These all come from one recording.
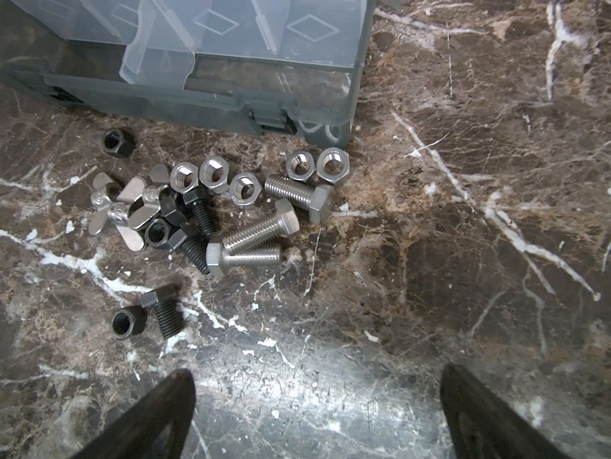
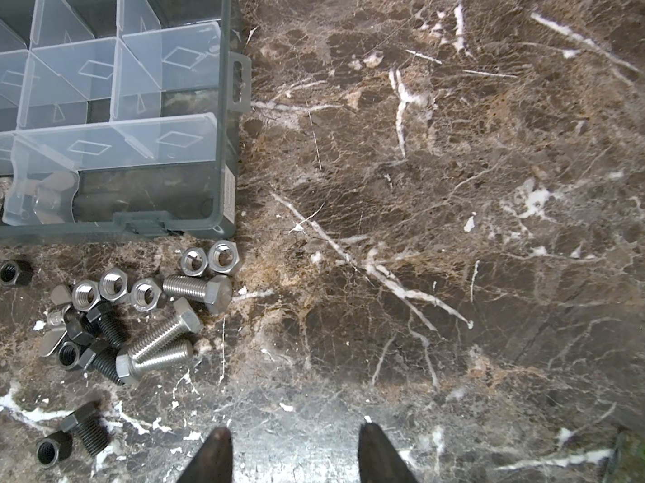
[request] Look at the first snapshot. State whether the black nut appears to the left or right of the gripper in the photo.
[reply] left
